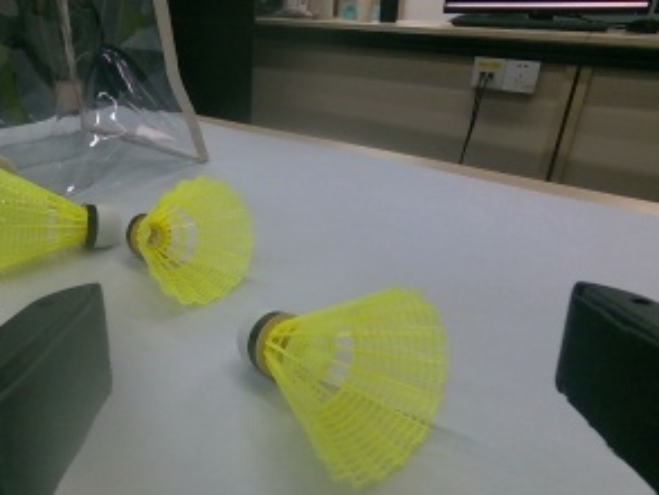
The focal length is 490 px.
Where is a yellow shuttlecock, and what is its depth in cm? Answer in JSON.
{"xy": [351, 356], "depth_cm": 19.8}
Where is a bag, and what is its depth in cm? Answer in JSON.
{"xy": [30, 84], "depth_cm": 36.0}
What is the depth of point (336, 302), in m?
0.257
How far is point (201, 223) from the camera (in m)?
0.280
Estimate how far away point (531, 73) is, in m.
1.329
